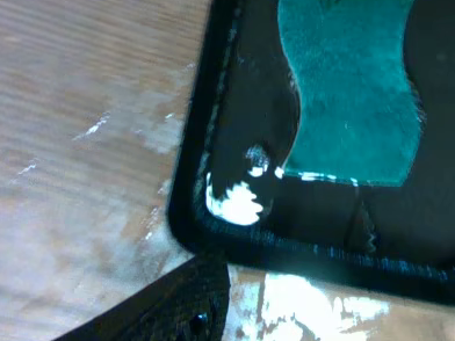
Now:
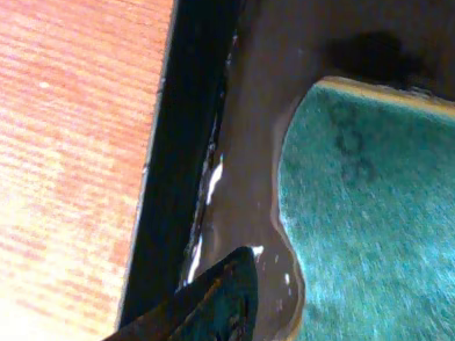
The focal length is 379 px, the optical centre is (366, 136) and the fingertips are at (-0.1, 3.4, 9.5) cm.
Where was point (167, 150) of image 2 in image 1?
[216, 4]
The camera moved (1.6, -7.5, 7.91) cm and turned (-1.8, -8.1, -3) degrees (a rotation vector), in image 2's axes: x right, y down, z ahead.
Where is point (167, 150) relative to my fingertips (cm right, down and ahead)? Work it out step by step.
Match in image 1: (216, 4)
Lens distortion: small
Without the rotation = (216, 4) rotated by (1.8, 8.1, 3) degrees = (281, -10)
Shift in y = -10 - 150 = -160 px
Pixels from centre = -10 - 136 = -146 px
Depth = (focal length * move down - pixels from centre * move ahead) / shift = (379 * (-7.5) - (-146) * 7.91) / (-160) = (-2842.5 - (-1154.86)) / (-160) = -1687.64 / (-160) = 10.5 cm
Right of the camera = (x - centre x) * depth / focal length = (167 - 366) * 10.5 / 379 = -5.5 cm
Down from the camera = (y - centre y) * depth / focal length = (150 - 136) * 10.5 / 379 = 0.4 cm
Offset = (right, down, depth) - fingertips = (-5.5, 0.4, 10.5) - (-0.1, 3.4, 9.5) = (-5.4, -3.0, 1.0) cm
Would the fingertips close on that exact spot? no
